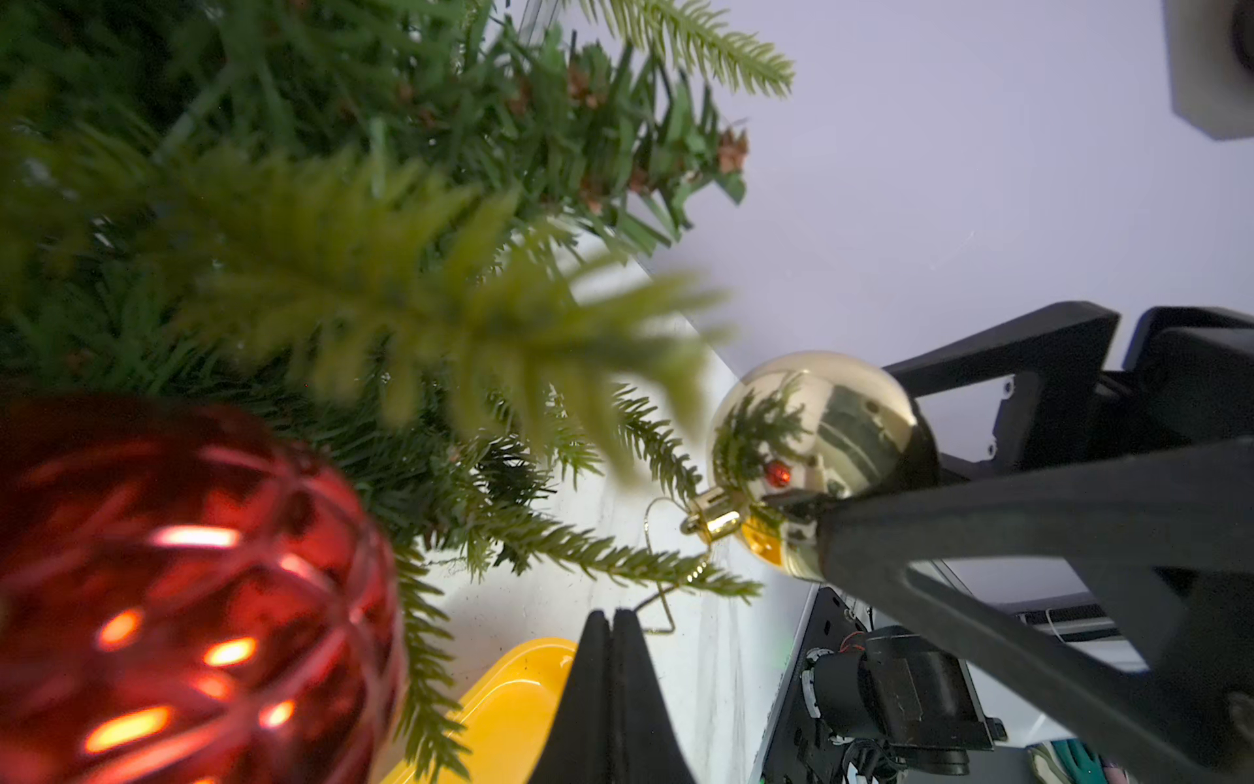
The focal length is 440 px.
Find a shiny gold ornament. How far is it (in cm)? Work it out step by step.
Pixel: (820, 426)
Opposite edges: (779, 568), (858, 360)
Apparent size = √((858 − 779)² + (568 − 360)²) = 222 px
Real size ≈ 5.6 cm
Distance from the camera = focal length × real size ÷ apparent size = 440 × 5.6 ÷ 222 = 11.1 cm
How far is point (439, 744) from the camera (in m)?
0.103
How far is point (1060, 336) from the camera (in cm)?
12.3
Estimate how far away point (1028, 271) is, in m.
0.436
